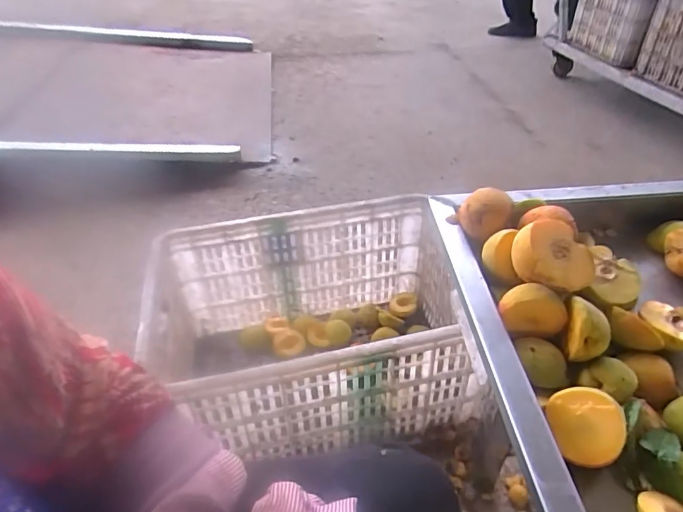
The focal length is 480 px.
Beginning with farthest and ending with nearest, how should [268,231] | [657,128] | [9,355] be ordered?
1. [657,128]
2. [268,231]
3. [9,355]

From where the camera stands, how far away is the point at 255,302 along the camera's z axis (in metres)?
0.956

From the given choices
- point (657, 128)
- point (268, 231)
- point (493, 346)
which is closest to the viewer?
point (493, 346)

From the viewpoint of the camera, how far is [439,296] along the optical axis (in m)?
0.882

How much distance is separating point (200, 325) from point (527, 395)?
0.743 meters

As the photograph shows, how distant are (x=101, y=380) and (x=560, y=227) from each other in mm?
406

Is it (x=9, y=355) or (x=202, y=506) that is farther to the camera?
(x=202, y=506)

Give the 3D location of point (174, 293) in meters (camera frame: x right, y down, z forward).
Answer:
(-0.318, 0.071, 0.909)

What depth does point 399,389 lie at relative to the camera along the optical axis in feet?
2.292

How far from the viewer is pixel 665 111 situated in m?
1.530

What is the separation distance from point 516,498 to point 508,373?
1.468ft

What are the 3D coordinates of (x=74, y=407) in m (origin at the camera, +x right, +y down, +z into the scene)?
(-0.141, 0.080, 0.252)

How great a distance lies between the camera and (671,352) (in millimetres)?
451

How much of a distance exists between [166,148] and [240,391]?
121.8cm

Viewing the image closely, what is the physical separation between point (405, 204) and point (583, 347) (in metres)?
0.526

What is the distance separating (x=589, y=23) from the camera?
1697 millimetres

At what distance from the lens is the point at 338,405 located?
69.6 centimetres

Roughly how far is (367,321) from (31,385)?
780mm

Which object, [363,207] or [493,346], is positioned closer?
[493,346]

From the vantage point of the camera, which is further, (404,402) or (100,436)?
(404,402)

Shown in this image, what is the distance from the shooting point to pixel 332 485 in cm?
32.7

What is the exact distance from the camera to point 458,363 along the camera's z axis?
2.274 ft

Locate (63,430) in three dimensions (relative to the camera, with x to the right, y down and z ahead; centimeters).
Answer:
(-14.2, 9.0, 24.5)
